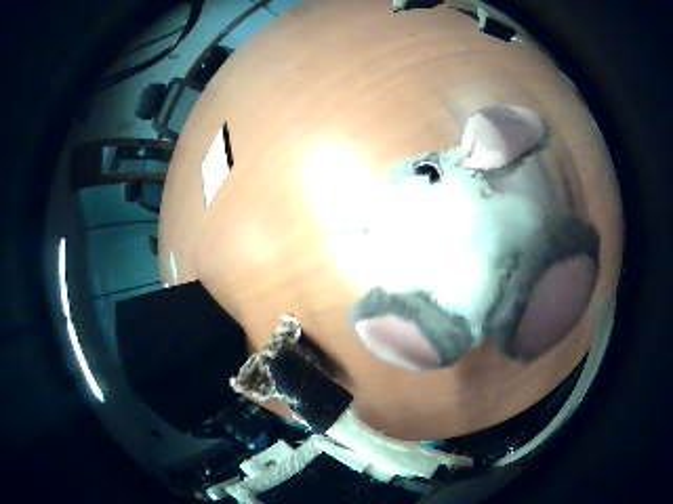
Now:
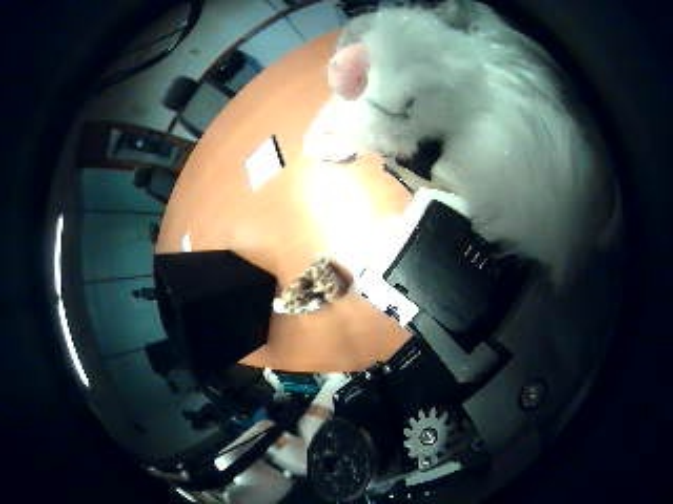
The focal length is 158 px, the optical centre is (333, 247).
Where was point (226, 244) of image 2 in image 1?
[195, 274]
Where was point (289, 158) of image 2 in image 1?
[237, 154]
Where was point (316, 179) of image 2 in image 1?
[270, 181]
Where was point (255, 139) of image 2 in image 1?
[211, 136]
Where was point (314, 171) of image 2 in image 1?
[267, 166]
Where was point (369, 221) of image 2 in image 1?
[369, 267]
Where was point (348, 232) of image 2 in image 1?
[328, 284]
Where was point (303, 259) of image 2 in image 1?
[269, 314]
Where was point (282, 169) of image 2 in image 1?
[231, 170]
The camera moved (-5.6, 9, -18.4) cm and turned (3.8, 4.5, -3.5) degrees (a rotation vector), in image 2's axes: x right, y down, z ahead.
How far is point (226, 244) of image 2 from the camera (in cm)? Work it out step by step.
Same point in image 1: (195, 274)
Lens distortion: too large to triangulate
Depth by eye ≈ 55.0 cm
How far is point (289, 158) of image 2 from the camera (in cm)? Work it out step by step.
Same point in image 1: (237, 154)
Lens distortion: too large to triangulate
Depth by eye ≈ 42.1 cm
